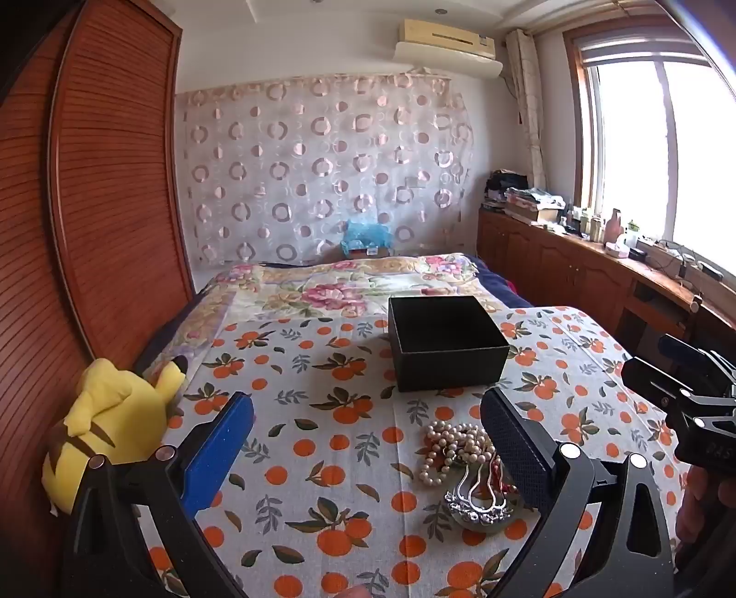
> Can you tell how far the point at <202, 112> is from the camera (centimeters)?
Somewhere near 145 cm.
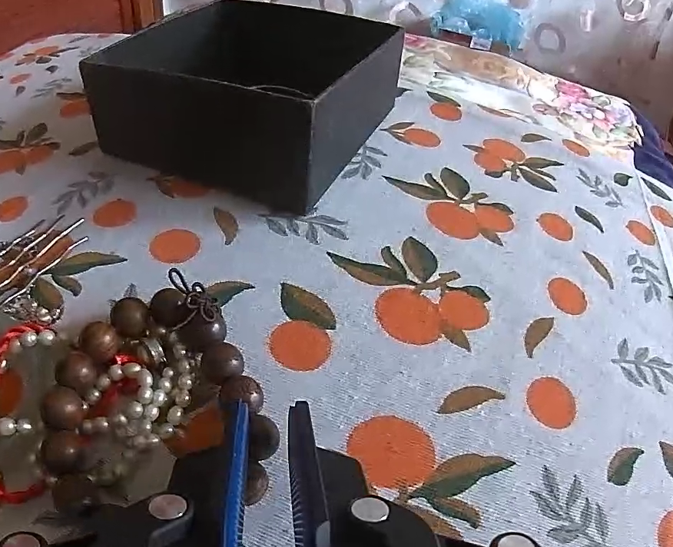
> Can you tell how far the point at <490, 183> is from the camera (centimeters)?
Somewhere near 24 cm.
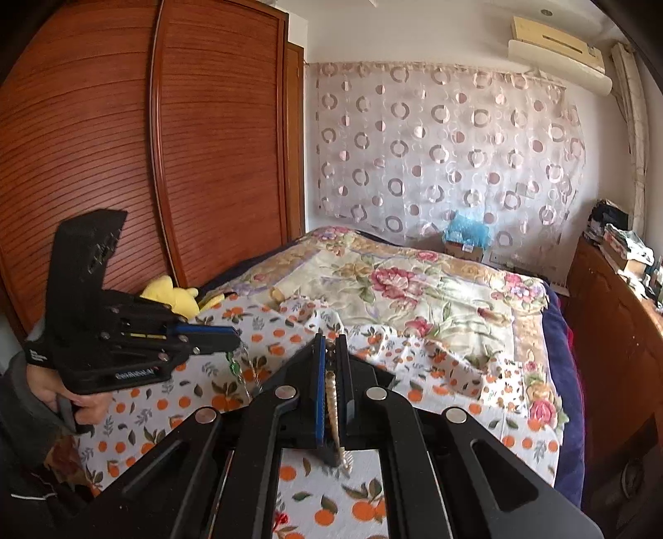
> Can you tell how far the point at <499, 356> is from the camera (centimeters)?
Somewhere near 63 cm.
